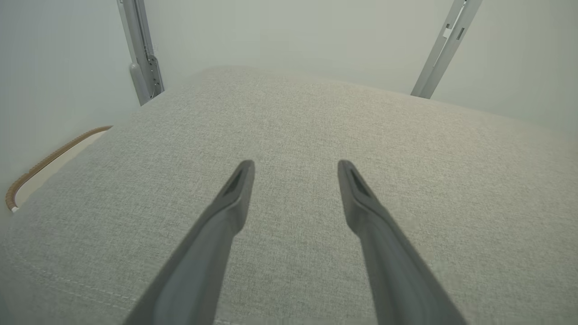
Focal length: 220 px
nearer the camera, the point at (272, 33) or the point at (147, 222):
point at (147, 222)
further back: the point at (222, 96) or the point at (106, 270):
point at (222, 96)
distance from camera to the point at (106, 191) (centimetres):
20.1
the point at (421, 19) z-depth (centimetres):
63.6
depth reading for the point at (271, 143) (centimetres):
27.0
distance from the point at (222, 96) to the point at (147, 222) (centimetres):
23.2
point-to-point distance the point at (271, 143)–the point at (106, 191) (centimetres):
17.3
